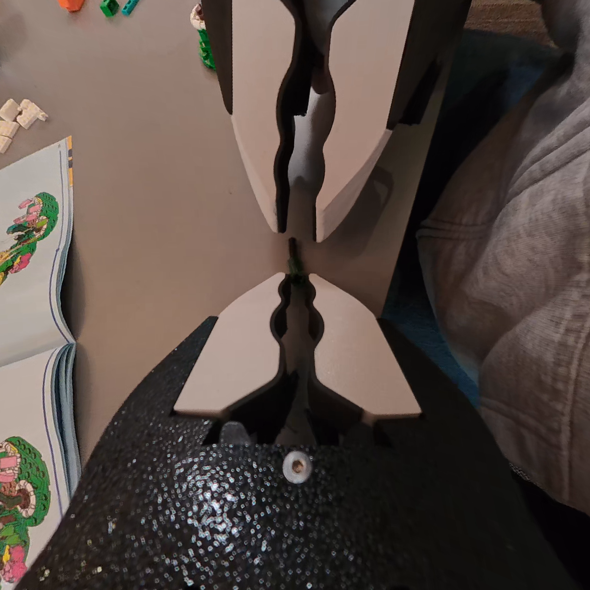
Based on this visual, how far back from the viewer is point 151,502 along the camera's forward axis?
0.146 ft

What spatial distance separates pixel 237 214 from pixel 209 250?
0.103ft

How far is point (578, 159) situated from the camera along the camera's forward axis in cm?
8.7

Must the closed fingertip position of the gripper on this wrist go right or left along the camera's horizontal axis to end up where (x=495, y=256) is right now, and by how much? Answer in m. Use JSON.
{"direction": "right", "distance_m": 0.096}

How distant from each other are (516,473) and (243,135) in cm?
19.9

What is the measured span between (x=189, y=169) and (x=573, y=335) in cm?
23.0

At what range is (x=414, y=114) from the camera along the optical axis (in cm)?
12.3

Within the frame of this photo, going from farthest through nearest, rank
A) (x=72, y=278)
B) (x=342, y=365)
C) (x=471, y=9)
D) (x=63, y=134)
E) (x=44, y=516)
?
(x=471, y=9) > (x=63, y=134) > (x=72, y=278) > (x=44, y=516) > (x=342, y=365)

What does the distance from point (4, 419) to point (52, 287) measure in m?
0.084

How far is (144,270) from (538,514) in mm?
262

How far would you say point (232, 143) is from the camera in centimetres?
18.5

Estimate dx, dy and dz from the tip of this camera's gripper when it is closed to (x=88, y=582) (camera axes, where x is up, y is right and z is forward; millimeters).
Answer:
(-52, -31, -107)

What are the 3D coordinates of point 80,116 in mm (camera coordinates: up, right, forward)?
(166, -199, 230)

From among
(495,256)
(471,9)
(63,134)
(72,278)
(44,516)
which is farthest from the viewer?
(471,9)

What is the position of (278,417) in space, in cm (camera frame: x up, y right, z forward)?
(-6.6, -0.9, 13.3)

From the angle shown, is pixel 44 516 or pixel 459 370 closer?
pixel 44 516

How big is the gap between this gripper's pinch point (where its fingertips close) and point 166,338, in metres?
0.092

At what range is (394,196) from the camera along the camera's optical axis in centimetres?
14.9

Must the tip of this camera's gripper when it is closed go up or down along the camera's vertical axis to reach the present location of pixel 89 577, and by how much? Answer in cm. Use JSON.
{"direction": "down", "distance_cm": 5.2}

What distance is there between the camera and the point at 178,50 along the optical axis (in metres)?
0.223

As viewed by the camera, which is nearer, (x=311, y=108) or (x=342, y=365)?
(x=342, y=365)

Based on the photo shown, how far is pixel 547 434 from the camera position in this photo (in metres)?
0.089

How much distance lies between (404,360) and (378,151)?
0.082 m

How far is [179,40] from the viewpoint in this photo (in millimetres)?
226

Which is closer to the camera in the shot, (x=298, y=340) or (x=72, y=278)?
(x=298, y=340)

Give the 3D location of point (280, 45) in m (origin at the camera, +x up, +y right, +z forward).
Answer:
(0.095, -0.005, 0.094)

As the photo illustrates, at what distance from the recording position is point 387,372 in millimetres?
74
